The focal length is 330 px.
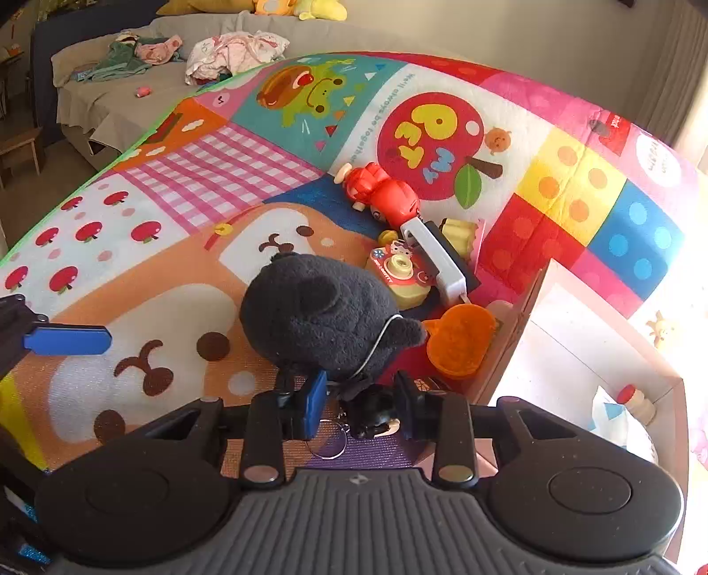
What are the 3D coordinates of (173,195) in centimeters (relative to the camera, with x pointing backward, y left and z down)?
(-29.7, 19.5, -10.9)

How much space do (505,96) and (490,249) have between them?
0.609ft

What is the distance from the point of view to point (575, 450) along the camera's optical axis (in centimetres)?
5.6

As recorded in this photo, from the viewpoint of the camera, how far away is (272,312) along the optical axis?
155 mm

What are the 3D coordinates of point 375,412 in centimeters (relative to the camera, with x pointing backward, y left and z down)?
(-16.8, -0.9, 6.0)

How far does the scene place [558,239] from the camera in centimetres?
30.1

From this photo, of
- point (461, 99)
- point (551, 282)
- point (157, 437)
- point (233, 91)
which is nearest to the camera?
point (157, 437)

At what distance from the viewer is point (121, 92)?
2.533 feet

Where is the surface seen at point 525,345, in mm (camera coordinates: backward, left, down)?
(-265, -149, 42)

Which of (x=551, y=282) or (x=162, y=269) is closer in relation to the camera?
(x=162, y=269)

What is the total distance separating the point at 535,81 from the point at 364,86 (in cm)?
22.5

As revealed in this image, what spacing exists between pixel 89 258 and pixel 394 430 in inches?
10.97

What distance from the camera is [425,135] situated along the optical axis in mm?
335

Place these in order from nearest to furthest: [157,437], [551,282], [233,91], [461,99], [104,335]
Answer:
[157,437]
[104,335]
[551,282]
[461,99]
[233,91]

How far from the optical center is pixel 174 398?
0.167m

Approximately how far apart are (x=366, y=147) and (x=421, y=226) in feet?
0.526

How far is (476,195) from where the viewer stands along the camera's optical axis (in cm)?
33.0

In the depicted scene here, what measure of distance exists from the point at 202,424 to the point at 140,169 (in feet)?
1.310

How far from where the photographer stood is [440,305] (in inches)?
10.59

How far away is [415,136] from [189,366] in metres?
0.324

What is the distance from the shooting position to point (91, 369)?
157mm

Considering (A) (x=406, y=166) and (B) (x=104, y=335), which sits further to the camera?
(A) (x=406, y=166)
